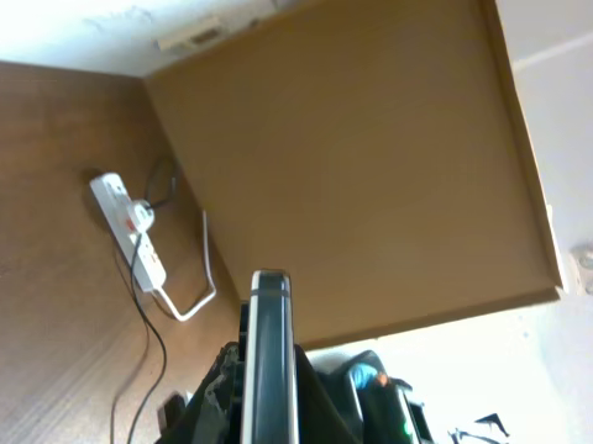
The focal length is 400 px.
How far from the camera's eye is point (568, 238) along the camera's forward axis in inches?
106.36

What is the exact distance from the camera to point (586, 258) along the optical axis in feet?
9.008

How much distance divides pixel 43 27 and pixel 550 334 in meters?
3.417

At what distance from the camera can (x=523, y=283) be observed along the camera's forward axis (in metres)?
1.037

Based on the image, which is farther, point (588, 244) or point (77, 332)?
point (588, 244)

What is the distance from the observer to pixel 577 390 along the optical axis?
3.036 m

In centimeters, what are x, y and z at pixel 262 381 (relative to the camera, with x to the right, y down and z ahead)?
(-0.6, 2.7, 6.7)

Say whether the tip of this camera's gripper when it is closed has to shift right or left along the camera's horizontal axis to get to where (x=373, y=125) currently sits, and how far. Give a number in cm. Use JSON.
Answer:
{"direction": "right", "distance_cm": 18.7}

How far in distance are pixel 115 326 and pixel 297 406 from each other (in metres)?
0.580

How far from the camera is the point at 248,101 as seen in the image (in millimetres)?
963

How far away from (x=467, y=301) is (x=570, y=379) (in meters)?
2.664

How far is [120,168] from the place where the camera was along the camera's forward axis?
0.728 meters

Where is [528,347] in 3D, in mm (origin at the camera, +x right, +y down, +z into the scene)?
(1665, 906, 2990)

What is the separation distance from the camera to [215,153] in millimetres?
1003

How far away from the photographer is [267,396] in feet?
0.214

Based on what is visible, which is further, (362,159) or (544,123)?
(544,123)

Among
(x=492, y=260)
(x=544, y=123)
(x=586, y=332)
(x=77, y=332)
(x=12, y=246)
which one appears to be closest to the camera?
(x=12, y=246)

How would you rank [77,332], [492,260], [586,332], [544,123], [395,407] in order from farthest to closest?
[586,332]
[544,123]
[492,260]
[77,332]
[395,407]

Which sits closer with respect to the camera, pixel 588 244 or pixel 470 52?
pixel 470 52

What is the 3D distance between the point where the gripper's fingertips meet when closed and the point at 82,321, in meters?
0.504

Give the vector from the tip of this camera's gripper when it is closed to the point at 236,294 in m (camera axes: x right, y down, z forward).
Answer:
(-0.160, 0.166, 1.009)

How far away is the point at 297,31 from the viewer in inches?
35.98

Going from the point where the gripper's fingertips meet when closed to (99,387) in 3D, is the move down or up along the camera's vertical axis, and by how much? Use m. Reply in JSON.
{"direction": "down", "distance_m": 0.180}

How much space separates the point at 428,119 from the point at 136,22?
25.79 inches

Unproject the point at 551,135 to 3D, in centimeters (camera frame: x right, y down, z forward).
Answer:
(147.0, -50.4, 240.6)

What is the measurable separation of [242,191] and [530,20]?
1802 mm

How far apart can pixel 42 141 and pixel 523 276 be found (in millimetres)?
1075
